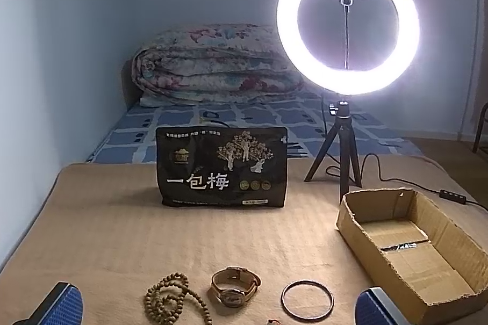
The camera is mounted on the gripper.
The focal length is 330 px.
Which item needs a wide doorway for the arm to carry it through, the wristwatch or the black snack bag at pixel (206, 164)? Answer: the black snack bag
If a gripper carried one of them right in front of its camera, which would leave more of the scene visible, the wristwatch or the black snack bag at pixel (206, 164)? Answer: the wristwatch
